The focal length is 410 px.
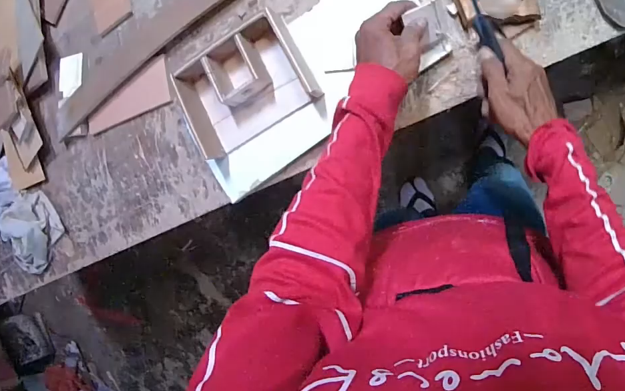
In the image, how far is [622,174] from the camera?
111.2 cm

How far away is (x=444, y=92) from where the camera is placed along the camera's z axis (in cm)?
50.8

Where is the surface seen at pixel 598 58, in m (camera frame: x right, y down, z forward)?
(0.931, -0.436, 1.052)

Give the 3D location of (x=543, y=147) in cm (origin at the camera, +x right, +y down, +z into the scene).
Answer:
(21.9, -4.2, 34.5)

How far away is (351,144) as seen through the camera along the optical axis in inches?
15.46

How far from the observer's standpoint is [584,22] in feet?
1.475

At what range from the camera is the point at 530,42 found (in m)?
0.474

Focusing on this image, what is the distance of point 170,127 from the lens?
60.9 centimetres

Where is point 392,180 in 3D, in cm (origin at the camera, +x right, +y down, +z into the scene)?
(26.5, -4.8, 133.9)

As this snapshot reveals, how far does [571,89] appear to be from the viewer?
3.735 feet

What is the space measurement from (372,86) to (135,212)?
18.34 inches

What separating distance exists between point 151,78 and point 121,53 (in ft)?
0.279

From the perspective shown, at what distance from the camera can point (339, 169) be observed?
0.389 meters

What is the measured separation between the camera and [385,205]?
128.6 cm
